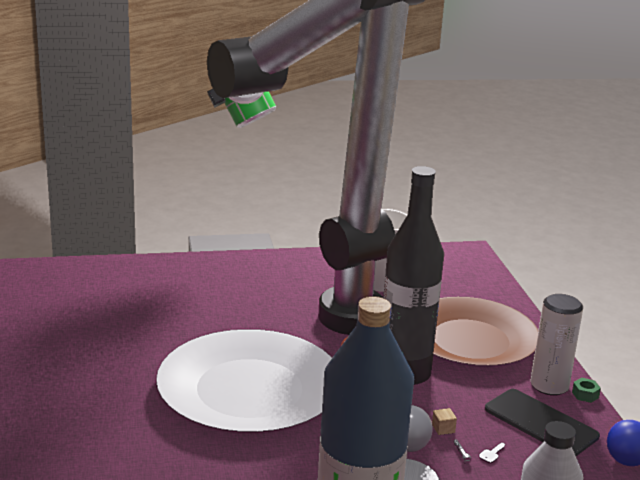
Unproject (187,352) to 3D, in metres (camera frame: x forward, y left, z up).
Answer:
(1.434, 0.184, -0.156)

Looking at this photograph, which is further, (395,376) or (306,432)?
(306,432)

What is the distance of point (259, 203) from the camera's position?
4263mm

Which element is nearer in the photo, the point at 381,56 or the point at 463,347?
the point at 381,56

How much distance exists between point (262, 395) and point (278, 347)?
11.1 centimetres

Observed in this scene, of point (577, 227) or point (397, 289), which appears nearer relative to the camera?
point (397, 289)

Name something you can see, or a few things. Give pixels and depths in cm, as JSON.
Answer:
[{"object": "phone", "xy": [536, 418], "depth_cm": 134.6}, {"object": "bottle", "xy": [366, 402], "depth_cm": 96.7}]

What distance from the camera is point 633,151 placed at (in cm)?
506.9

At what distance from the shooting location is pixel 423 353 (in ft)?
4.600

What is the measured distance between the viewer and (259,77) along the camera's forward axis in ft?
4.557

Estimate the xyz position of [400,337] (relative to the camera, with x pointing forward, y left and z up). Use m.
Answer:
(1.388, -0.108, -0.131)

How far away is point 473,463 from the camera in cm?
126.6

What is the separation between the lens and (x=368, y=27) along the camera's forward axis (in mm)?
1343

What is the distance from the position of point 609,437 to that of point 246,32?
169.20 inches

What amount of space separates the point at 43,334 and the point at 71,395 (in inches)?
6.63

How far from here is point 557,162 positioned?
4.876 metres

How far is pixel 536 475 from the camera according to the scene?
104.5cm

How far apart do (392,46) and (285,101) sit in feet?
13.826
